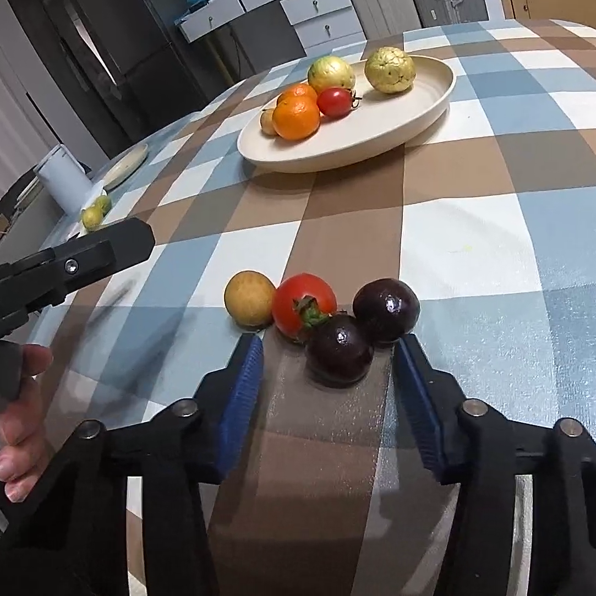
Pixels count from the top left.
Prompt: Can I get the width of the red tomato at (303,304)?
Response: about 2.8 cm

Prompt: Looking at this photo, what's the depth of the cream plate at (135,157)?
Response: about 84.1 cm

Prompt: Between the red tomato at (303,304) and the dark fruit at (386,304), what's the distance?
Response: about 3.2 cm

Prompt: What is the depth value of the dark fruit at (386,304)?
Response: about 12.7 cm

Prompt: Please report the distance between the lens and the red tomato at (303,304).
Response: about 13.1 cm

